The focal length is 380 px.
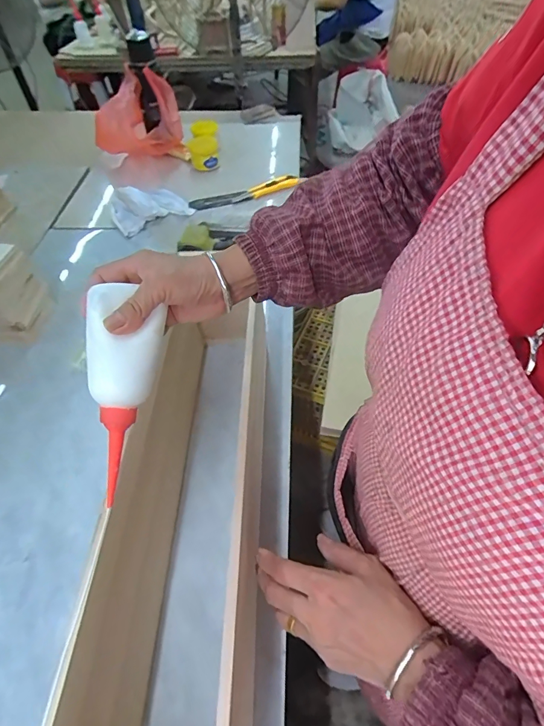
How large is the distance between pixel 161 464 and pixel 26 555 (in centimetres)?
20.7

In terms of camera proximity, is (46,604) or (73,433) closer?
(46,604)

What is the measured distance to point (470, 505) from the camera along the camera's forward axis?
15.4 cm

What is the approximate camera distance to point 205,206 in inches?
37.06

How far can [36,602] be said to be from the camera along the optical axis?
44.5cm

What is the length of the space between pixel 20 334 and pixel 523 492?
759 millimetres

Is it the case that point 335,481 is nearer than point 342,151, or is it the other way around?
point 335,481

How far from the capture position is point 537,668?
0.467ft

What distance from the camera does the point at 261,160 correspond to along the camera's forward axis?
52.76 inches

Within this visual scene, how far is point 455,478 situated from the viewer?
0.523 ft

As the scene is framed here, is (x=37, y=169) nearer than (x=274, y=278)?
No

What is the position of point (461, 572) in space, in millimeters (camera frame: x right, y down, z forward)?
(81, 89, 163)

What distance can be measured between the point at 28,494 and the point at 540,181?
627mm

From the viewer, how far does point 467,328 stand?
0.557 ft

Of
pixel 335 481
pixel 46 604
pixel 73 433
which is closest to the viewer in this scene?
pixel 335 481

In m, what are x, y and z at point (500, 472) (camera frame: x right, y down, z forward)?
(0.086, 0.041, 0.144)

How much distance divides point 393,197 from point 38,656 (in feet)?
1.916

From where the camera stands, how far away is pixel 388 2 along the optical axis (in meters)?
2.034

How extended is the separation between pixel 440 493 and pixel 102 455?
507 millimetres

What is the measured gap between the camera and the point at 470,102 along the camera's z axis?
0.239 meters

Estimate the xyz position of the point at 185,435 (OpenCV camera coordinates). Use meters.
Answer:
(-0.124, 0.103, 0.544)

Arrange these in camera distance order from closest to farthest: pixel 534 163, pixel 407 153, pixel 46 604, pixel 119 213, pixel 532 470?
pixel 532 470
pixel 534 163
pixel 407 153
pixel 46 604
pixel 119 213

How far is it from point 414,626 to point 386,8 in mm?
2793
